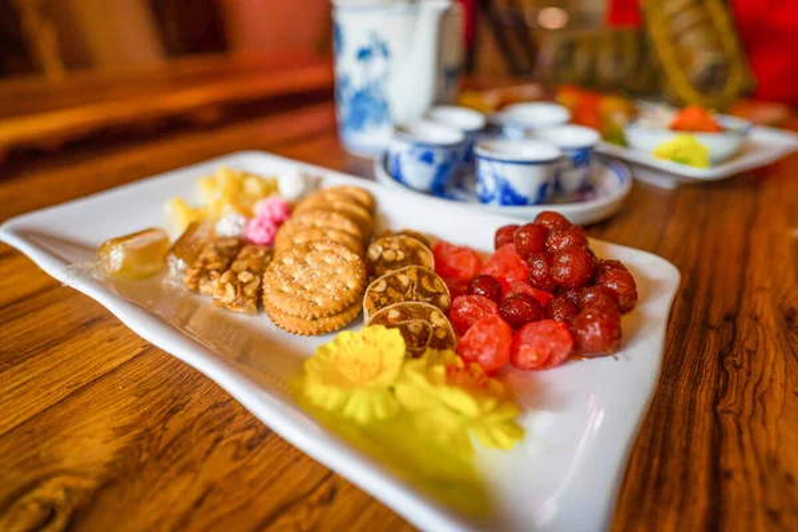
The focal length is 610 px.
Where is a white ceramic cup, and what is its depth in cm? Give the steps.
Location: (515, 170)
Endpoints: (476, 176), (560, 164)
Size in pixels = sqrt((560 - 476)^2 + (176 - 164)^2) = 85 px
Actual size: about 5.4 cm
Distance from the camera = focal length * actual size / size in pixels = 610 * 5.4 / 85 = 38.8 cm
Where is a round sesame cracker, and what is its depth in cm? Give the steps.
Location: (314, 279)
Endpoints: (264, 289), (365, 271)
Size in pixels = sqrt((365 - 264)^2 + (289 - 271)^2) = 103 px
Actual size: about 5.4 cm
Distance from the camera = focal length * actual size / size in pixels = 610 * 5.4 / 103 = 32.0 cm
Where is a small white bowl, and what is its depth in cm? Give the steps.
Location: (709, 140)
Endpoints: (625, 136), (744, 137)
Size in pixels = sqrt((744 - 625)^2 + (137 - 136)^2) = 119 px
Actual size: about 9.2 cm
Distance from the camera = focal length * actual size / size in pixels = 610 * 9.2 / 119 = 47.2 cm
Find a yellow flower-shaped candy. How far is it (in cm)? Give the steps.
Location: (458, 403)
Endpoints: (403, 370), (519, 439)
Size in pixels = sqrt((519 - 403)^2 + (439 - 370)^2) = 135 px
Actual size: about 5.4 cm
Distance from the camera = focal length * actual size / size in pixels = 610 * 5.4 / 135 = 24.4 cm
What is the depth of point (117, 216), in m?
0.39
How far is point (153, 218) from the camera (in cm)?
39.7
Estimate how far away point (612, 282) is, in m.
0.28
